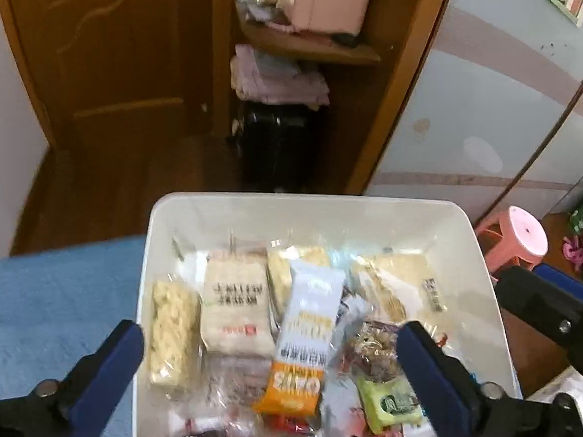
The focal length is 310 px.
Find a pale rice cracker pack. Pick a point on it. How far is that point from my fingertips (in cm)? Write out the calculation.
Where the fingertips would meet: pixel (265, 317), depth ≈ 13.1 cm
Pale rice cracker pack: pixel (235, 309), depth ≈ 25.1 cm
Ahead = object depth - fingertip depth = 25.1 - 13.1 = 12.0 cm
Right of the fingertips ≈ -2.5 cm
Down from the fingertips ≈ 2.5 cm
Distance = √(ahead² + right² + down²) = √(12.0² + (-2.5)² + 2.5²) = 12.5 cm
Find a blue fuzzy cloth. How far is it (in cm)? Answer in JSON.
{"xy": [52, 293], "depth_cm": 28.1}
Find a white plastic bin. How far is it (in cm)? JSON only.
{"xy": [487, 293], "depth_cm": 24.1}
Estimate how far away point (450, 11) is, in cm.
41.2
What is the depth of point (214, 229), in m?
0.299
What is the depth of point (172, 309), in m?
0.223
